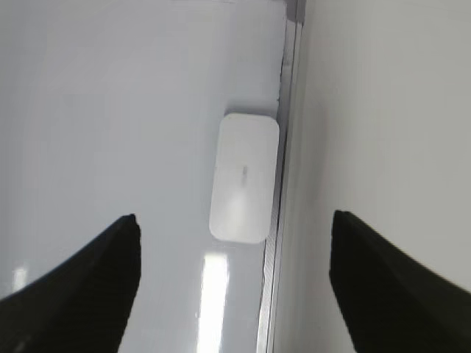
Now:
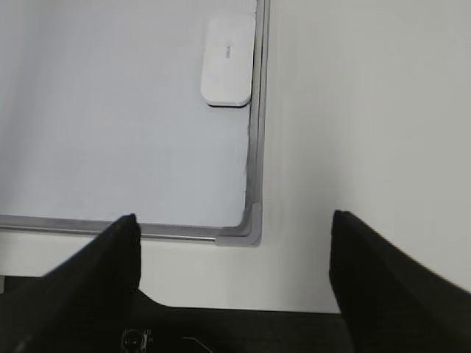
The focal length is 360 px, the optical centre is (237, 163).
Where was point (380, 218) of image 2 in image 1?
out of view
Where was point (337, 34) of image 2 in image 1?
[376, 147]
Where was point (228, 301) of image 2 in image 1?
out of view
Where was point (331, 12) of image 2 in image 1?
[372, 112]
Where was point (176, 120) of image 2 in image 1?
[179, 255]
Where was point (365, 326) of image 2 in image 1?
on the gripper
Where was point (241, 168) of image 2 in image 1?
[253, 322]
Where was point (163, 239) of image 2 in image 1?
out of view
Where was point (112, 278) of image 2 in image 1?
on the gripper
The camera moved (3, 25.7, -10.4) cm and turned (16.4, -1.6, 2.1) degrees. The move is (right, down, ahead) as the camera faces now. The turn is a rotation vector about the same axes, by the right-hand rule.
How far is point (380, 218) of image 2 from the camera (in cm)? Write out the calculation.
In image 1: out of view, so can't triangulate
Depth ≈ 39.2 cm
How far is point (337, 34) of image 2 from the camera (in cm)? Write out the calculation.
In image 1: (376, 147)
Lens distortion: small
Corrected for the turn = (376, 147) rotated by (-16.4, 1.6, -2.1) degrees = (393, 247)
Disparity in y = 247 - 34 = 213 px
Pixels from centre = 247 - 163 = 84 px
Depth = (focal length · move down - pixels from centre · move ahead) / disparity = (360 · 25.7 - 84 · (-10.4)) / 213 = (9252 - (-873.6)) / 213 = 10125.6 / 213 = 47.5 cm
